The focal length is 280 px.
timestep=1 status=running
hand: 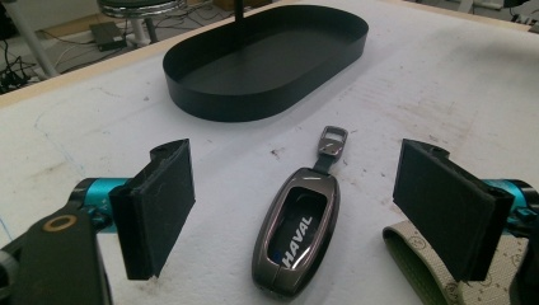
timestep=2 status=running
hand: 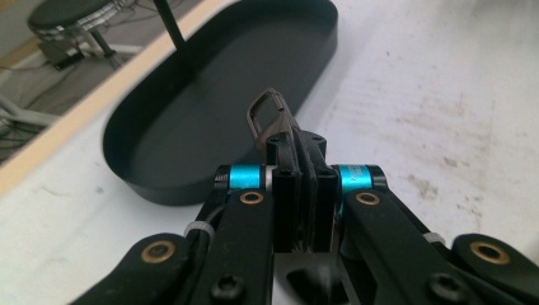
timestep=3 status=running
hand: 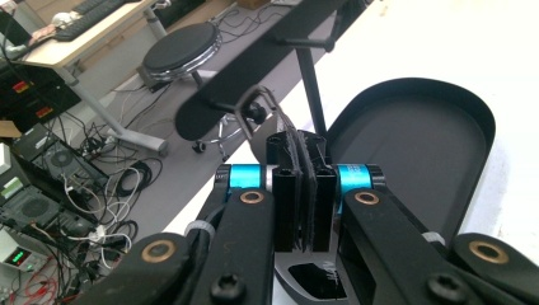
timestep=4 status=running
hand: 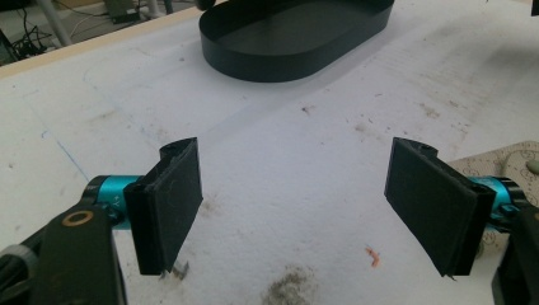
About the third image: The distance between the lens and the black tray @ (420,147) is 0.313m.
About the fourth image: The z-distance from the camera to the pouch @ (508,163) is 0.170m.
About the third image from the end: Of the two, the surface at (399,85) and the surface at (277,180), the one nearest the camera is the surface at (277,180).
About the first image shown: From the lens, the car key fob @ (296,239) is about 0.156m away.
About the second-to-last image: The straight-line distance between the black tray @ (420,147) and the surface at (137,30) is 1.605m.
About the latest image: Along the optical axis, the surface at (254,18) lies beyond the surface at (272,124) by 0.142m.
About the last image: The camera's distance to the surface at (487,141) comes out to 0.231m.
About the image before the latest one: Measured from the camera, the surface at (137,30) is 1.484m away.
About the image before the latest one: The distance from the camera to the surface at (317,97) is 0.265m.
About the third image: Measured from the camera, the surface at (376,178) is 0.089m away.
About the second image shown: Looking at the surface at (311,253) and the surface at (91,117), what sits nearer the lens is the surface at (311,253).
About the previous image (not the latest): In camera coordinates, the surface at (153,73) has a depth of 0.952m.
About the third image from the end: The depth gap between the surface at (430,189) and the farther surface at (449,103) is 0.044m.
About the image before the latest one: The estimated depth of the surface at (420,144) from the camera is 0.315m.
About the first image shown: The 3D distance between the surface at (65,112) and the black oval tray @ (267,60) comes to 0.232m.
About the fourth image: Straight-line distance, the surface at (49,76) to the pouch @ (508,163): 0.398m.
